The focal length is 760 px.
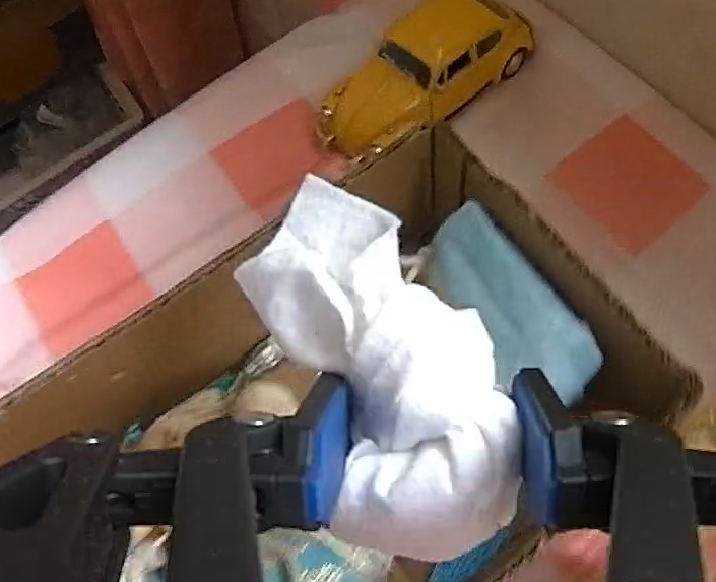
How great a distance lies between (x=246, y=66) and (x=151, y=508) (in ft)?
1.054

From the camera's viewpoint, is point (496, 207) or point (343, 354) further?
point (496, 207)

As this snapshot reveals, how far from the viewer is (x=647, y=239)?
307 mm

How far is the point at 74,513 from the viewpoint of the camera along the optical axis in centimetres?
7.8

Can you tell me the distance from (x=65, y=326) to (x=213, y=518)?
0.265m

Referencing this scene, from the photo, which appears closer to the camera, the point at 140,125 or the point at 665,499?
the point at 665,499

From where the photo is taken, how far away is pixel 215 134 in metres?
0.360

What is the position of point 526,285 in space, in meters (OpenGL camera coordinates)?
(0.055, 0.001, -0.243)

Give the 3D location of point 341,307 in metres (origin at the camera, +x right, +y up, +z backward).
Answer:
(-0.003, -0.003, -0.154)

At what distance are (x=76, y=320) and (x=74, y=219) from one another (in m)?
0.053

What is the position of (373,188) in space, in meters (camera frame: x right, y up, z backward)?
(0.005, 0.037, -0.269)

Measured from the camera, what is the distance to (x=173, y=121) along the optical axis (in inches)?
14.49

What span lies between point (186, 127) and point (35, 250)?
0.097 metres

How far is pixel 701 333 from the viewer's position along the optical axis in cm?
28.5

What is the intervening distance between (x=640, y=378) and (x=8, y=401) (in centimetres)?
20.6

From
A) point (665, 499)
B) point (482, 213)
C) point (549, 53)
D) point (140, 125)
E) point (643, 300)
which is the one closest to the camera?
point (665, 499)

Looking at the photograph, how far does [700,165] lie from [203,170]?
0.233m

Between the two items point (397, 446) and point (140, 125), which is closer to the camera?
point (397, 446)

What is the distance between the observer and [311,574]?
23.0 cm

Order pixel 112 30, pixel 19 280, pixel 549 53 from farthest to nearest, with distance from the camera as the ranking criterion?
pixel 112 30 > pixel 549 53 > pixel 19 280

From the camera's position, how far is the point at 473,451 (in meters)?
0.131

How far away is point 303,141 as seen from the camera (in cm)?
35.4

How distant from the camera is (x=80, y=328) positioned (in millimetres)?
318
